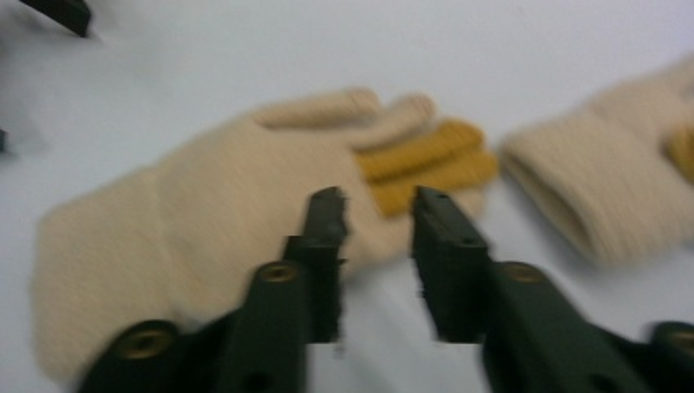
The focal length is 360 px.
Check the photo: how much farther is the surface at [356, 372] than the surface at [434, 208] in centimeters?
Around 4.2 cm.
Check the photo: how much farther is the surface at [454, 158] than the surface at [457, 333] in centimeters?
Around 9.3 cm.
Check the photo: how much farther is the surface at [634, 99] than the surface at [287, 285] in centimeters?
Around 11.3 cm.
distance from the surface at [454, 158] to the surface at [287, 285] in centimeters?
Around 12.5 cm.
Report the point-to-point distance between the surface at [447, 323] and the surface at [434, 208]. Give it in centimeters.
Around 2.8 cm.
